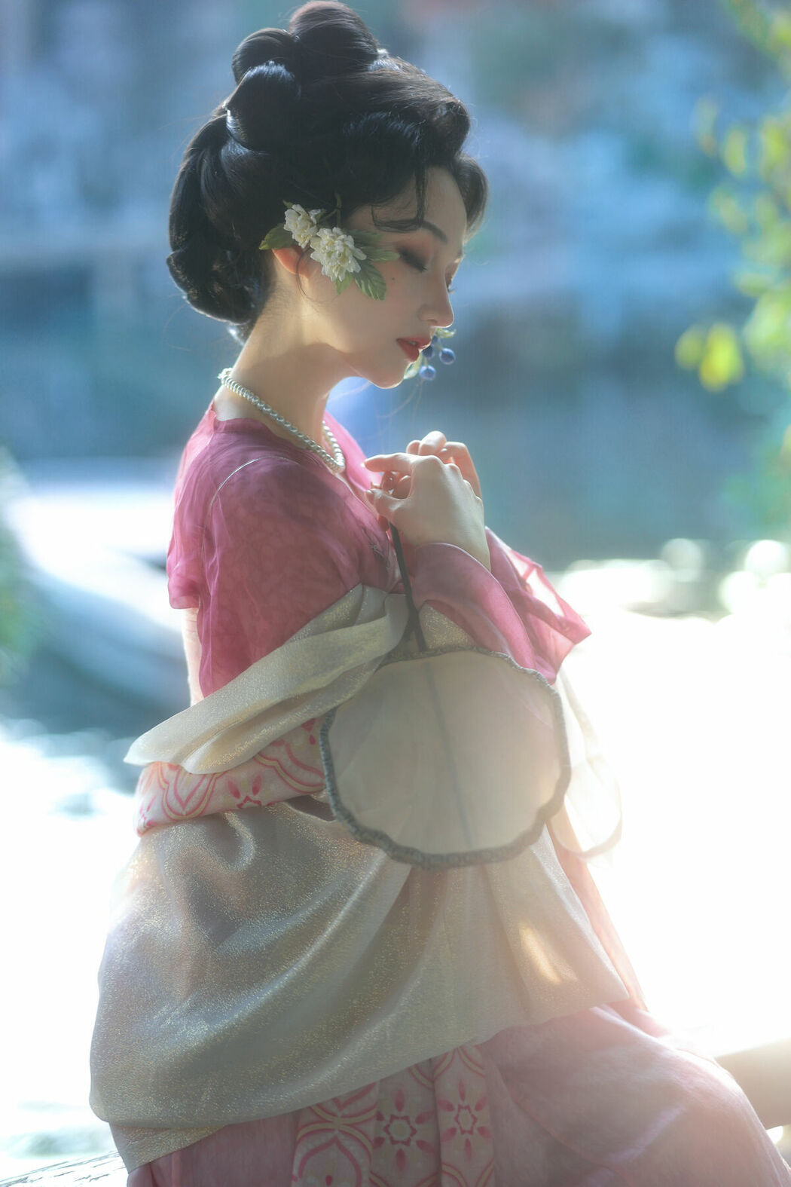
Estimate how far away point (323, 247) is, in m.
2.239
